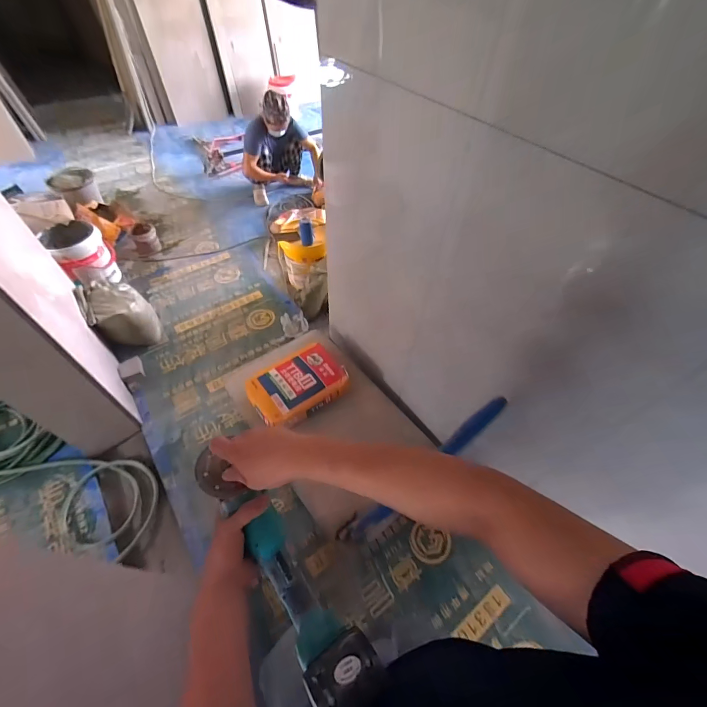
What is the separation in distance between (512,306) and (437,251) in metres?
0.465

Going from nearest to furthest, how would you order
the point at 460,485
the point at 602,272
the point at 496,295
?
the point at 460,485 → the point at 602,272 → the point at 496,295

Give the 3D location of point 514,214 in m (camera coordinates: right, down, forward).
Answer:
(0.486, -0.420, 1.037)

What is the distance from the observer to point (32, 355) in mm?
1376

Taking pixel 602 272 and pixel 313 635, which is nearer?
pixel 313 635

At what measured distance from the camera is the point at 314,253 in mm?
1941

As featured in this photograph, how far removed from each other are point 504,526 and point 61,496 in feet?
5.918

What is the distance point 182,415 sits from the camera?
165.0 cm

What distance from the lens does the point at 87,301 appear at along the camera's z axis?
1.688 m

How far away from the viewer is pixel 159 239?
2407 mm

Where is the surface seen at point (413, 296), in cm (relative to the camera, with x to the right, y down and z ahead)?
(24.6, -23.2, 140.2)

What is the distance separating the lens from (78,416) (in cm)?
149.0

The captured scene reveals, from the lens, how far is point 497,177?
1.097 metres

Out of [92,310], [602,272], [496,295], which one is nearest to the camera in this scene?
[602,272]

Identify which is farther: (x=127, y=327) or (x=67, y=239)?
(x=67, y=239)

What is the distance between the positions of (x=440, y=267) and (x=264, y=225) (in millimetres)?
1624

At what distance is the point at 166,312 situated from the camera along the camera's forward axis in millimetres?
2057

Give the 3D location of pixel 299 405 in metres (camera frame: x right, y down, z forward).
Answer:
(-0.228, 0.222, 1.455)

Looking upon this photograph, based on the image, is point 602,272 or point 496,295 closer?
point 602,272

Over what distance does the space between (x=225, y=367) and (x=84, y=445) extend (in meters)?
0.686

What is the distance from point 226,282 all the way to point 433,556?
1.878 m

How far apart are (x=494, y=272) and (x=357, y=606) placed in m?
1.262

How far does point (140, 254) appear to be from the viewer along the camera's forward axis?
2339 mm
